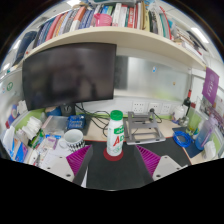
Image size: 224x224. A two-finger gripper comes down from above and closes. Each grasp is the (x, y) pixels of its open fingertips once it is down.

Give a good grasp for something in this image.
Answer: [[106, 122], [126, 123]]

